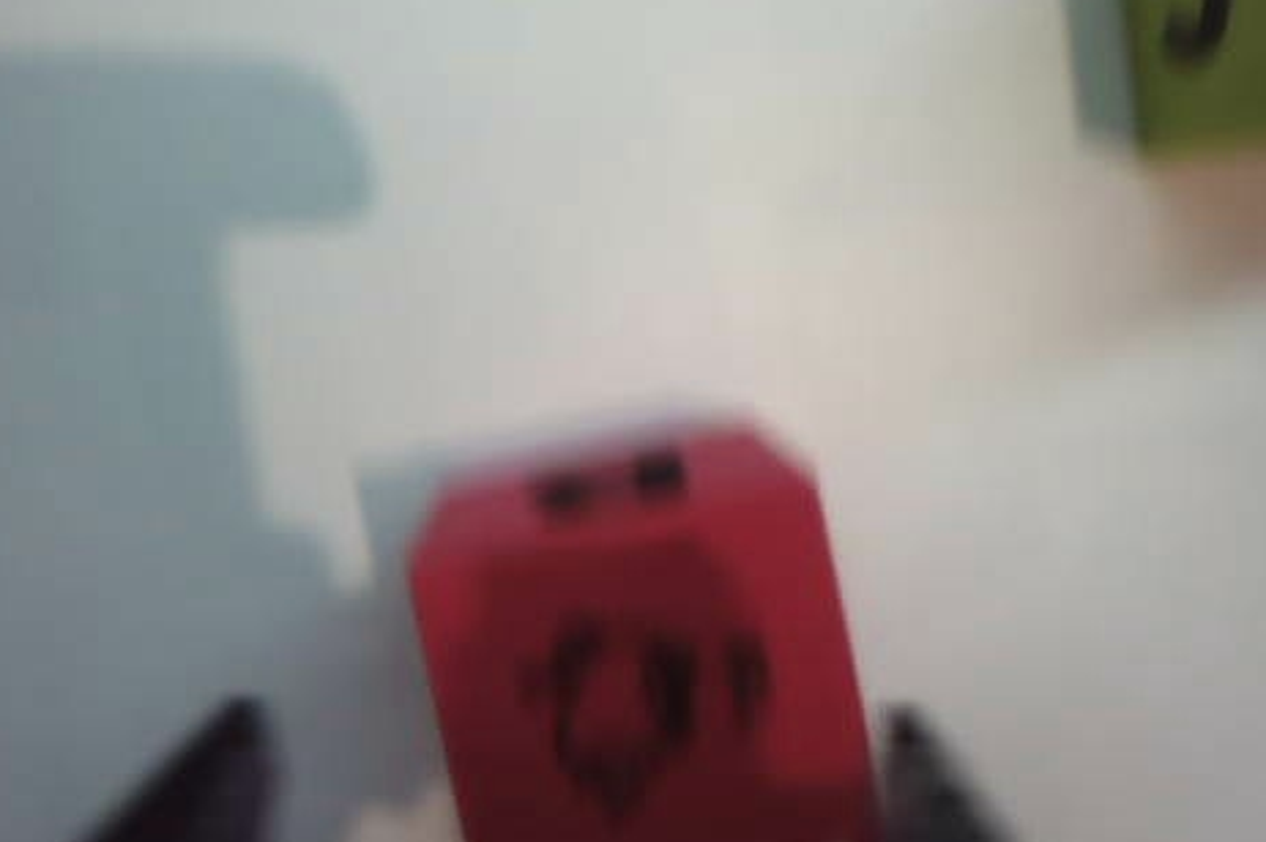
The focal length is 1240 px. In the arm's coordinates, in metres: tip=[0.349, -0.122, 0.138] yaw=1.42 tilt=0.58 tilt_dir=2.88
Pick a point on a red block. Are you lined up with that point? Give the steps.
Red block: at (633, 632)
Spot straight below the gripper: (577, 605)
Gap right in the image ≈ 0.007 m
Gap up in the image ≈ -0.003 m
Image right, in the arm's axes = (cos(yaw), sin(yaw)) = (cos(1.42), sin(1.42)) = (0.150, 0.989)
Image up, in the arm's axes = (-sin(yaw), cos(yaw)) = (-0.989, 0.150)
Move = gap right · image right + gap up · image up = 0.007 · (0.150, 0.989) + (-0.003) · (-0.989, 0.150) = (0.004, 0.006) m
Goal = tip + move = (0.349, -0.122) + (0.004, 0.006) = (0.353, -0.116) m
Length of the move = √(0.004² + 0.006²) = 0.007 m
Lined up (within 0.02 m)? 0.007 < 0.02, so yes
